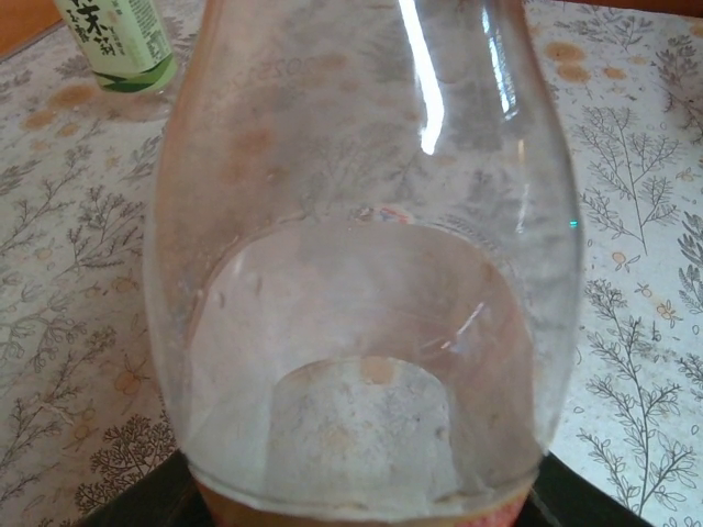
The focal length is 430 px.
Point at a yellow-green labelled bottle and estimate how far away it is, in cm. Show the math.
Pixel: (121, 35)
Edge pixels: (86, 56), (160, 19)
Span in pixels = √((160 - 86)² + (56 - 19)²) = 83 px
Actual span ≈ 6.5 cm
Depth = focal length × actual span / span in pixels = 430 × 6.5 / 83 = 33.7 cm
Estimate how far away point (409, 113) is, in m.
0.34
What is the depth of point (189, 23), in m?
0.50
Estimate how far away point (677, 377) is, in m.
0.22
